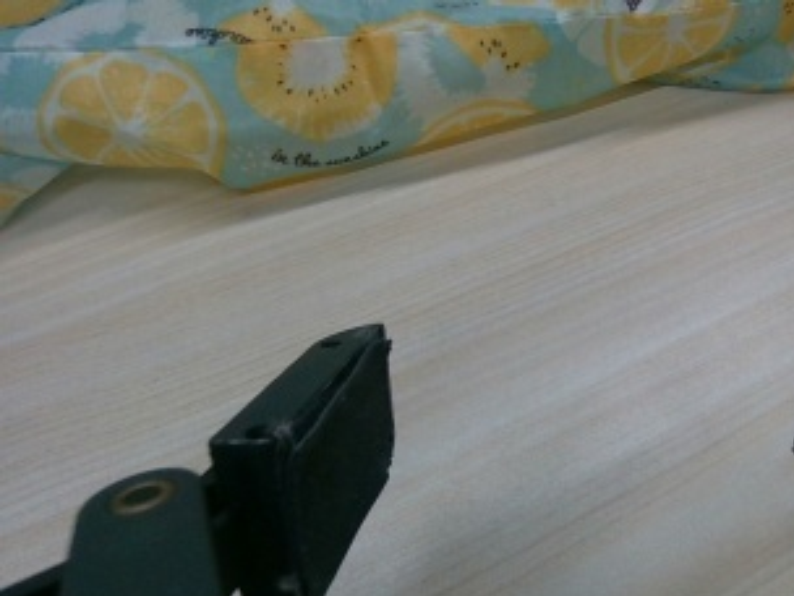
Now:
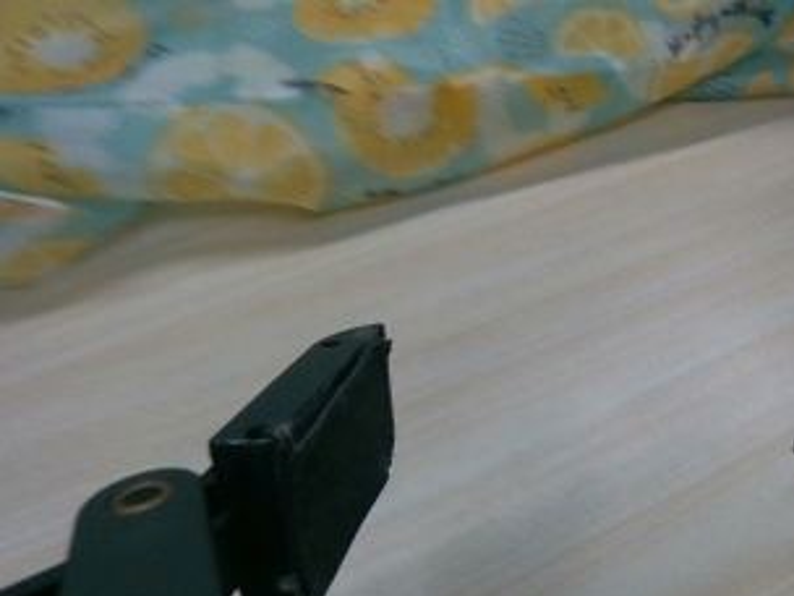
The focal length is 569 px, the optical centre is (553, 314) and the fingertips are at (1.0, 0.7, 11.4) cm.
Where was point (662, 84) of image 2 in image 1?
[620, 46]
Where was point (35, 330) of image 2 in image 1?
out of view
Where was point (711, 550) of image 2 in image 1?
[703, 528]
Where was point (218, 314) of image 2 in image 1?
[177, 290]
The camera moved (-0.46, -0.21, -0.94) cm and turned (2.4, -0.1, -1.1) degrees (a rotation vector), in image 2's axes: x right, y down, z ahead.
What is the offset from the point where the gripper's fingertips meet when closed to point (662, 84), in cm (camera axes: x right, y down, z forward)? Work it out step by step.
In image 1: (620, 46)
Lens distortion: too large to triangulate
Estimated depth ≈ 22.9 cm
Right of the camera = (x - centre x) · depth / focal length = (662 - 553) · 22.9 / 569 = 4.4 cm
Down from the camera = (y - centre y) · depth / focal length = (84 - 314) · 22.9 / 569 = -9.3 cm
Offset = (right, down, depth) - fingertips = (4.4, -9.3, 22.9) - (1.0, 0.7, 11.4) = (3.4, -10.0, 11.5) cm
Between the fingers? no
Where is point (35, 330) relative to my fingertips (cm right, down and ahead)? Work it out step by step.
In image 1: out of view, so can't triangulate
Estimated depth ≈ 15.8 cm
Right of the camera ≈ -14.6 cm
Down from the camera ≈ 0.5 cm
Offset = (right, down, depth) - fingertips = (-14.6, 0.5, 15.8) - (1.0, 0.7, 11.4) = (-15.6, -0.2, 4.4) cm
Between the fingers? no
